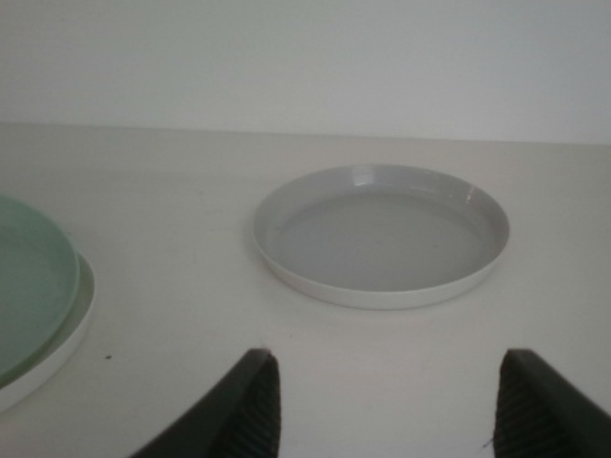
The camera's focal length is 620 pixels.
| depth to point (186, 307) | 400 mm. |
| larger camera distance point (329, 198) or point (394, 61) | Point (394, 61). |
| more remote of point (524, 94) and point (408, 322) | Point (524, 94). |
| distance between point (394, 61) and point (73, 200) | 318 mm. |
